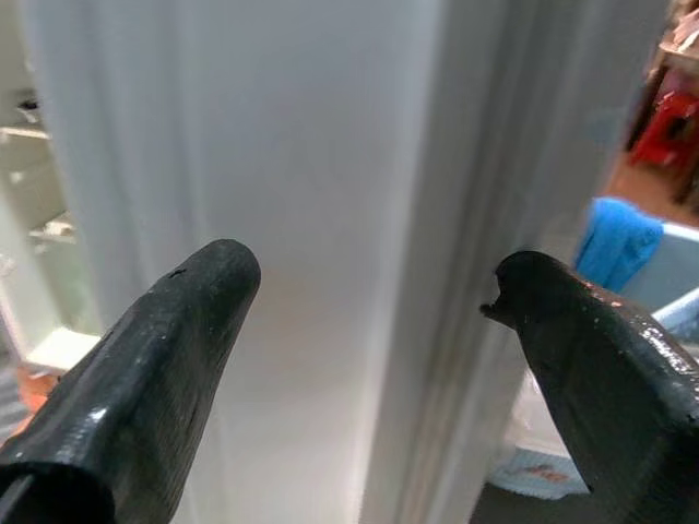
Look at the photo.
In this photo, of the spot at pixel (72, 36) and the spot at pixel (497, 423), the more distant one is the spot at pixel (497, 423).
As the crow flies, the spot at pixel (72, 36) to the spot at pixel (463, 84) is 3.1 in.
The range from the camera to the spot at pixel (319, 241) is 4.3 in.
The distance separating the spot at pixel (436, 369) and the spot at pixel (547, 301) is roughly 1.8 in.
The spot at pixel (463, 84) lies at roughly 3.4 in from the camera.
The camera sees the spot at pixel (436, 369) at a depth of 4.9 in.
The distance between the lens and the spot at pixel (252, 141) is 3.9 in.
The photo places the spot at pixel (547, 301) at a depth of 3.4 in.
